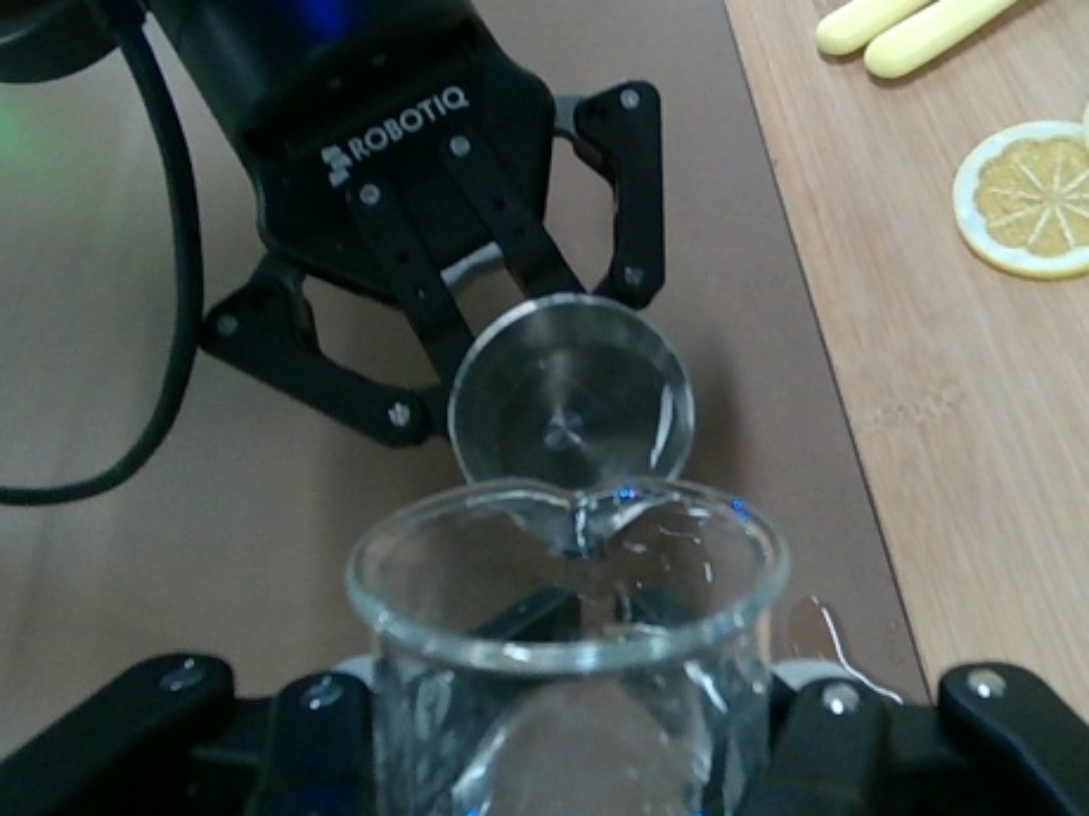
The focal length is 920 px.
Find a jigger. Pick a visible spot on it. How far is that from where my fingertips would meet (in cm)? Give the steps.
Where the fingertips would meet: pixel (610, 616), depth ≈ 16.4 cm
Jigger: pixel (571, 398), depth ≈ 20.0 cm
Forward = object depth - fingertip depth = 20.0 - 16.4 = 3.6 cm
Right of the fingertips ≈ -1.1 cm
Down from the fingertips ≈ -3.5 cm
Distance = sqrt(forward^2 + right^2 + down^2) = sqrt(3.6^2 + (-1.1)^2 + (-3.5)^2) = 5.1 cm
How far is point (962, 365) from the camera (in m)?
0.28
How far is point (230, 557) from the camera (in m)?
0.37
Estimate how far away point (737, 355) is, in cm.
32.8
